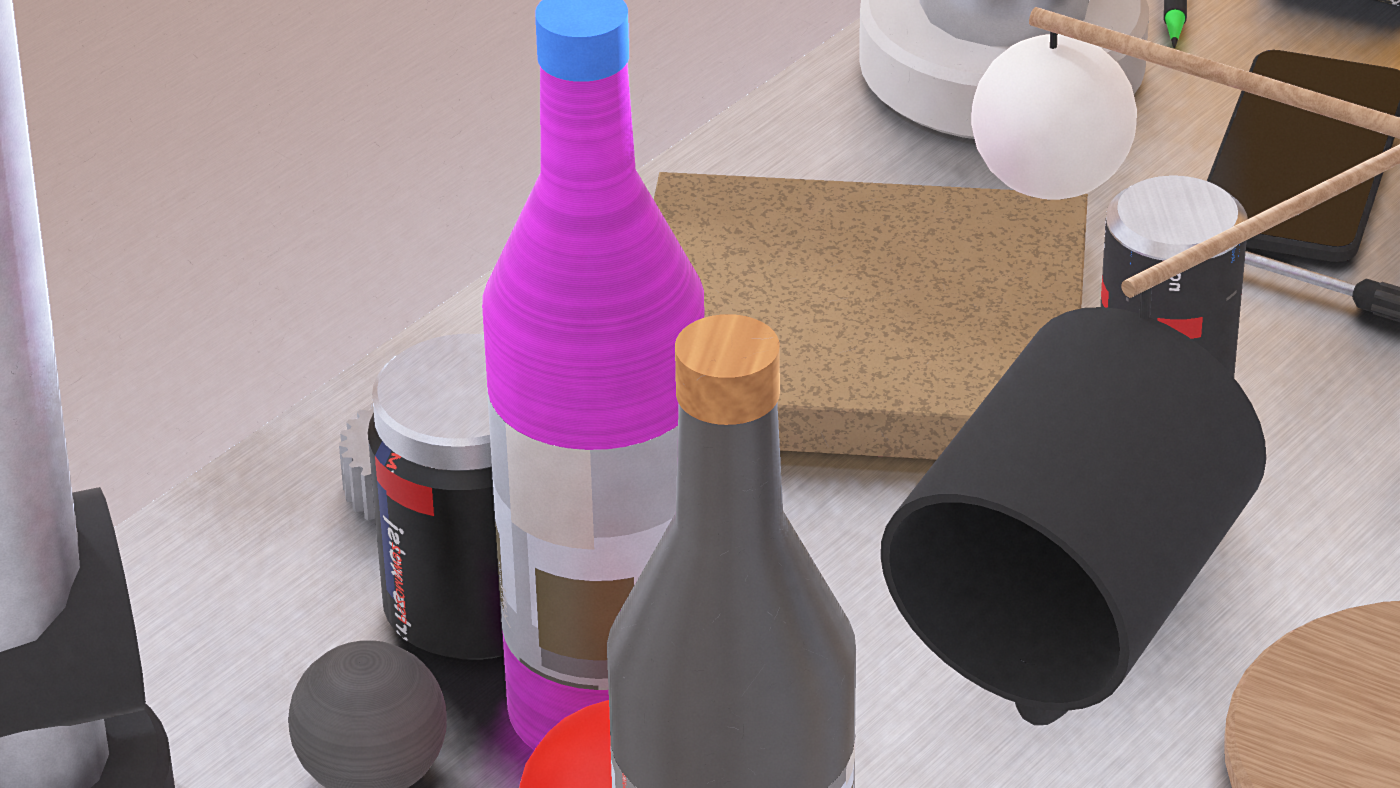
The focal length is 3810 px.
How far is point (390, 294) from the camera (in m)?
2.666
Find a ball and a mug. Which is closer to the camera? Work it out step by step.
Ball: at (367, 717), depth ≈ 134.0 cm
Mug: at (1094, 479), depth ≈ 106.5 cm
Depths: 106.5 < 134.0
Closer to the camera: mug
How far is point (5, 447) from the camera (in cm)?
118.9
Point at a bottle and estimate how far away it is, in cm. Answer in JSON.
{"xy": [731, 601], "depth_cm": 111.9}
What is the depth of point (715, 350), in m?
1.087
